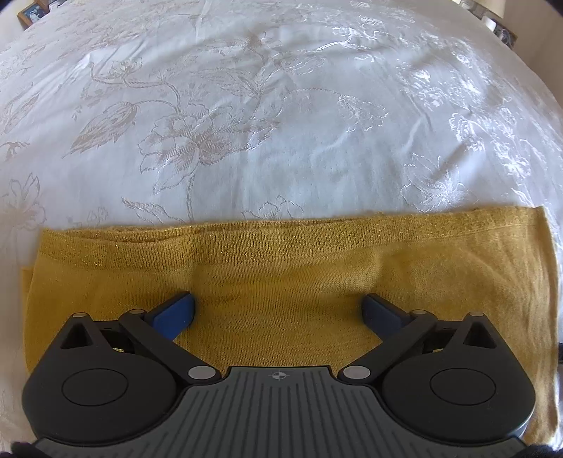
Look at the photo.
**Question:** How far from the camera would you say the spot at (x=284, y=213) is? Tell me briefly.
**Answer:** Its depth is about 0.142 m.

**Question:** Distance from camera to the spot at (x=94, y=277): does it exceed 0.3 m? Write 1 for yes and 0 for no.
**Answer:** 0

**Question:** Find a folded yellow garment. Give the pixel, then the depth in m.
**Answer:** (x=289, y=278), 0.127 m

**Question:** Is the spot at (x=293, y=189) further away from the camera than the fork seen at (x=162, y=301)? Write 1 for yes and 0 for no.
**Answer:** The camera can't see the fork from here.

